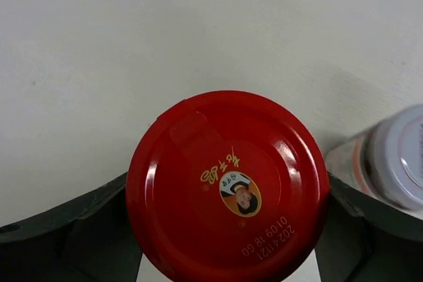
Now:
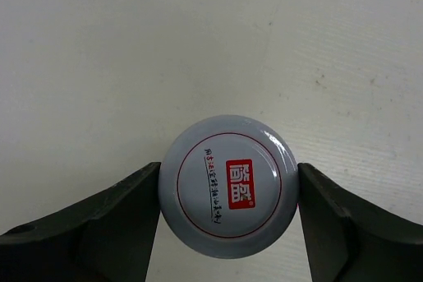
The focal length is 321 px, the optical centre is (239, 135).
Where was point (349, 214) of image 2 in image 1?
on the gripper
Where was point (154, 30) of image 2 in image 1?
[311, 45]
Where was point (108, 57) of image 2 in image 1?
[272, 57]
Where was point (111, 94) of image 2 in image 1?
[269, 85]
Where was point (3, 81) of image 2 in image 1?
[186, 53]
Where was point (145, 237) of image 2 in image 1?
on the gripper
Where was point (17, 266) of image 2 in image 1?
on the gripper
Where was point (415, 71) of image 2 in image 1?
out of view
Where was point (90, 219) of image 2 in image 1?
on the gripper
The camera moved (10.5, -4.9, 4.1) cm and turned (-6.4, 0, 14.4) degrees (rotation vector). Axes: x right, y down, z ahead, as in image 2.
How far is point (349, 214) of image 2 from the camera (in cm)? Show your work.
Same point in image 1: it moves with the camera, so can't triangulate
Estimated depth ≈ 8.6 cm
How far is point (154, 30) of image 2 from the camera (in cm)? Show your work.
Same point in image 1: (311, 45)
Lens distortion: small
Corrected for the turn = (311, 45) rotated by (6.4, 0, -14.4) degrees = (284, -11)
Shift in x = 284 − 154 = 130 px
Pixels from centre = 284 − 239 = 45 px
Depth = (focal length × move right − pixels from centre × move ahead) ÷ shift = (321 × 10.5 − 45 × 4.1) ÷ 130 = (3370.5 − 184.5) ÷ 130 = 3186 ÷ 130 = 24.5 cm
